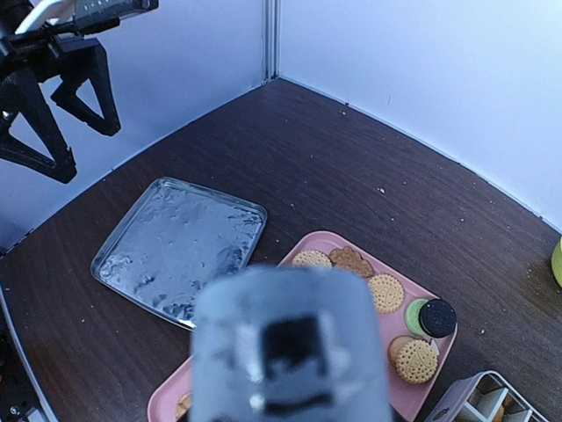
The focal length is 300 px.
Question: Was the camera aimed too far right to have the square foil tray at pixel (186, 235) centred?
A. yes B. no
Answer: A

Question: Which way, left or right, should a helper shove the tan cookie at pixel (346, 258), as seen by the camera, so the gap between it and the gripper shrinks?
A. right B. left
Answer: B

